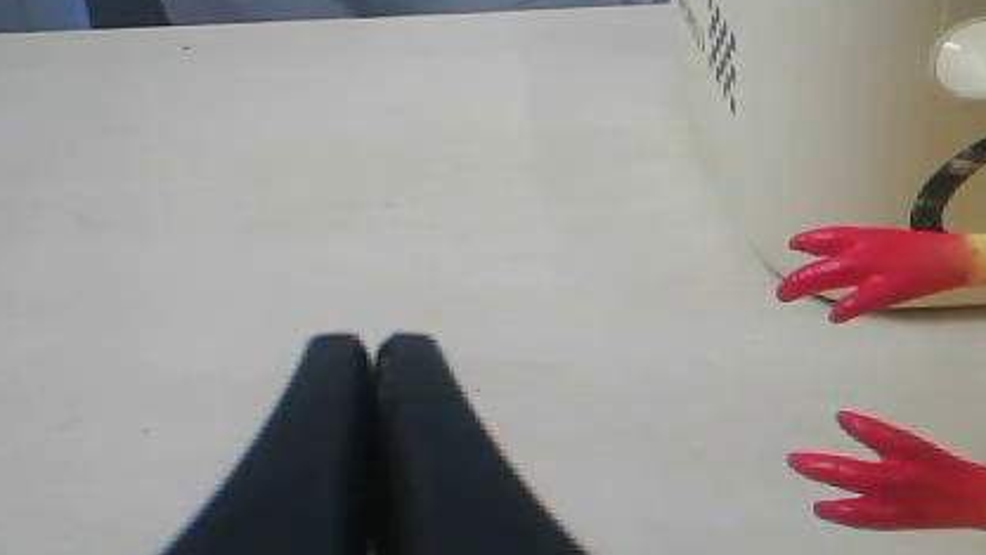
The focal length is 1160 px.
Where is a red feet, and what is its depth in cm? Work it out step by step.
Pixel: (920, 487)
Endpoints: (889, 530), (919, 438)
Span in pixels = sqrt((919 - 889)^2 + (530 - 438)^2) = 97 px
Physical span ≈ 2.1 cm
Distance = focal length * physical span / span in pixels = 1160 * 2.1 / 97 = 25.1 cm
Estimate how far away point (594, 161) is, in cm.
53.2
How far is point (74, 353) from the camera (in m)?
0.44
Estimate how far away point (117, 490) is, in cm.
38.0
